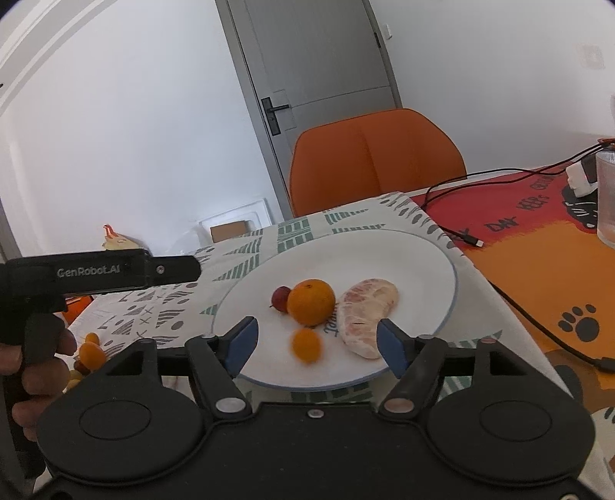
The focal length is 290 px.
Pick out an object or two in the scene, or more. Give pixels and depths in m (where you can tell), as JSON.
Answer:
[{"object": "small kumquat", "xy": [306, 344], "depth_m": 0.213}, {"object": "black cable", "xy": [461, 235]}, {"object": "small red fruit", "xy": [281, 298], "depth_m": 0.267}, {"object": "white plate", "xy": [423, 246], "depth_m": 0.251}]

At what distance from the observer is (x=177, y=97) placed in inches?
56.22

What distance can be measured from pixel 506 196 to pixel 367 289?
0.332 m

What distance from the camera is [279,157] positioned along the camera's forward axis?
1.635 meters

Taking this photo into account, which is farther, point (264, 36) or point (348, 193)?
point (264, 36)

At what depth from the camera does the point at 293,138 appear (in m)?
1.593

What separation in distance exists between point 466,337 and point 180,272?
0.674 feet

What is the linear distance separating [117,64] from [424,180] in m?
2.031

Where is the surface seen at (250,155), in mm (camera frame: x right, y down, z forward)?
(-399, -593, 1626)

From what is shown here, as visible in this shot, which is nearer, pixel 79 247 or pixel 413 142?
pixel 413 142

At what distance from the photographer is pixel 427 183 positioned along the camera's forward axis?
724 mm

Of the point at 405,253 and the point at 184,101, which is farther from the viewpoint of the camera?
the point at 184,101

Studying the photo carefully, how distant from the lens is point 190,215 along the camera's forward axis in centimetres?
174.9

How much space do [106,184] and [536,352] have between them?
2264 millimetres

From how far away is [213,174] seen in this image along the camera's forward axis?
165.8cm

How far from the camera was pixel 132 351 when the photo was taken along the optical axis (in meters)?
0.075

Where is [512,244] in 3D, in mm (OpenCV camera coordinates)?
(229, -12, 279)

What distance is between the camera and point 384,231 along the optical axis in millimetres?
294
